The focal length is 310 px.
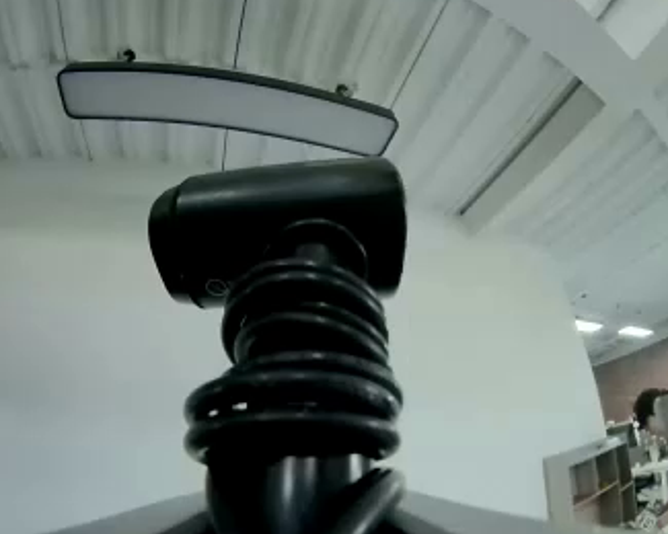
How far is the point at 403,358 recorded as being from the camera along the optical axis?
130.0 centimetres

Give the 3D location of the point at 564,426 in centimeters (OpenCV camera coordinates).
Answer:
(137.3, 85.7, 147.2)

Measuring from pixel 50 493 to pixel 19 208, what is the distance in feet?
4.077

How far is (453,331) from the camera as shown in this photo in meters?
1.491

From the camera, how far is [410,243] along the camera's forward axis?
1.711 meters

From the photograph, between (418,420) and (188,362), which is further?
(418,420)

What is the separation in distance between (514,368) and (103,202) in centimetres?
221.8

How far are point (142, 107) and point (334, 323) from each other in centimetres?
112.5

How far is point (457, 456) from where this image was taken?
1.137 metres

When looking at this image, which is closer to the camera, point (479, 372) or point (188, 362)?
point (188, 362)

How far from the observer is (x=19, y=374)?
0.695 metres

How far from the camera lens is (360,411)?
0.082 metres

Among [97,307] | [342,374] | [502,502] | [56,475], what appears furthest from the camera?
[502,502]

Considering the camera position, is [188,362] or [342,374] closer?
[342,374]

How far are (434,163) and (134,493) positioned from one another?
198.7 centimetres

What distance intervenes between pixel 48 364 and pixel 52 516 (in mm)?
518

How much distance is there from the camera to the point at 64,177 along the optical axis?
1.175m

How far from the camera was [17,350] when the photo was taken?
2.405 feet

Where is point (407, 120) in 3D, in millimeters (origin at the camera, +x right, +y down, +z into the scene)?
(358, -701, 1446)

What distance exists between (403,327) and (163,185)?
51.69 inches

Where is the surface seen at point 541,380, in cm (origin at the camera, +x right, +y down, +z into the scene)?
(121.6, 60.9, 157.4)

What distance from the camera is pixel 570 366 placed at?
1760 mm

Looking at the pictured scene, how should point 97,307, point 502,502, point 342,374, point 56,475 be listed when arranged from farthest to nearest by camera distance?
point 502,502 > point 97,307 > point 56,475 > point 342,374
